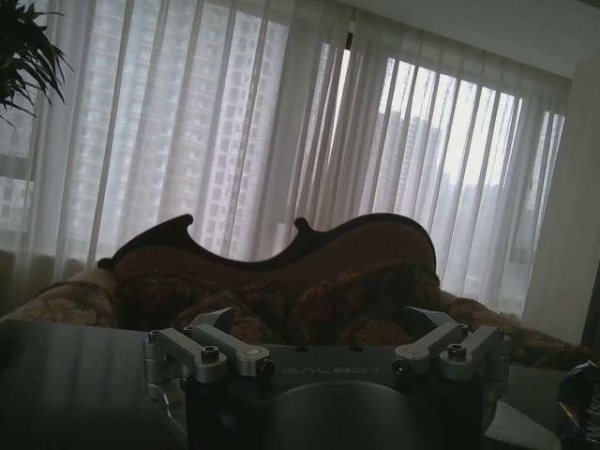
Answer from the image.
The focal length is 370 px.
Compute the depth of the spot at pixel <184, 142> in camera coordinates. I need it in m. Answer: 2.18
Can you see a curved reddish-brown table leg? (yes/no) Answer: No.
Find out if the sofa at <282, 292> is farther than 3 meters from the camera
(yes/no) Answer: No.
